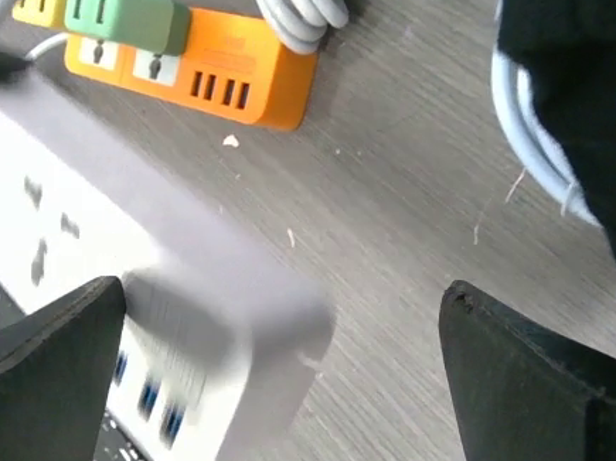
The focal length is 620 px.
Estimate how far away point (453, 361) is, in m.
0.139
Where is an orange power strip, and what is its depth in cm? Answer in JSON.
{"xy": [237, 77], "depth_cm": 29.0}
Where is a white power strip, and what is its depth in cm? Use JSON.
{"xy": [57, 202], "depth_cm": 16.3}
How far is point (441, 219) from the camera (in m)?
0.269
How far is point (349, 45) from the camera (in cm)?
29.1
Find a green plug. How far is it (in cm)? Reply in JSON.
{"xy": [119, 13], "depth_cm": 27.3}
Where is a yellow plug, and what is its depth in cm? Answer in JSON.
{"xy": [40, 6], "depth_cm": 30.4}
